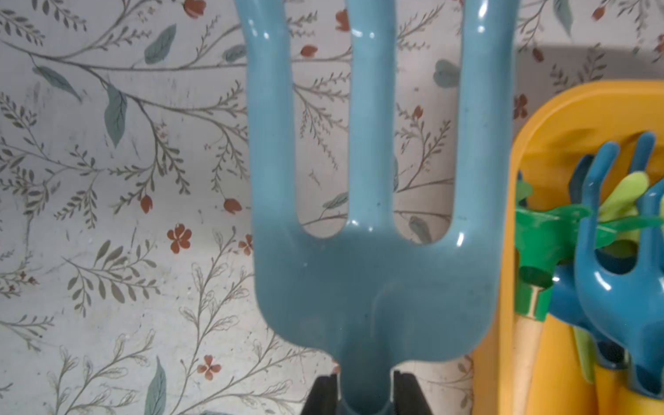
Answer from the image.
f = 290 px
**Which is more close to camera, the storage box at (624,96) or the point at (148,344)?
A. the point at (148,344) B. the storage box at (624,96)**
B

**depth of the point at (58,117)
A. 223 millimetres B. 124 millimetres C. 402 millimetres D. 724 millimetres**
A

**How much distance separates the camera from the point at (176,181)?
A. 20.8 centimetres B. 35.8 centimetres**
A

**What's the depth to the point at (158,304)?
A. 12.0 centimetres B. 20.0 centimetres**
B

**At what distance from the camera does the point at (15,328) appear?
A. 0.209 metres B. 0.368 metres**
A

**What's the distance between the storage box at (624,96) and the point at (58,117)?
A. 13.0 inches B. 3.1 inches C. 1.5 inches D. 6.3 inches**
A

